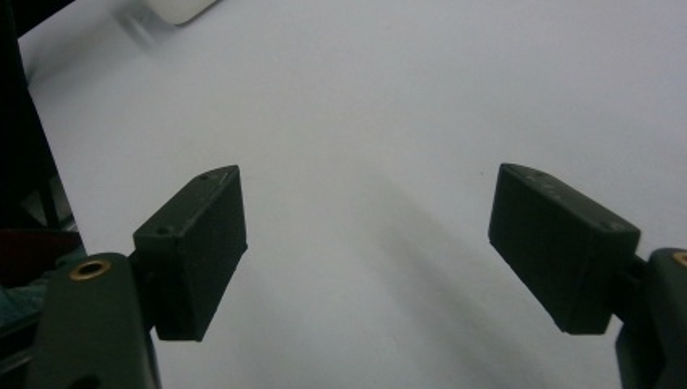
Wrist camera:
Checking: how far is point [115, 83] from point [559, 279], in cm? ~36.5 centimetres.
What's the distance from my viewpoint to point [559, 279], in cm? ~7.9 centimetres.
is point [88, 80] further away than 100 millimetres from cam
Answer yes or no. Yes.
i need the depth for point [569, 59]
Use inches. ~7.5 inches.
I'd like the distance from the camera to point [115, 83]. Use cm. ~31.4 centimetres.
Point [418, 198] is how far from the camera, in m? ~0.171 metres.
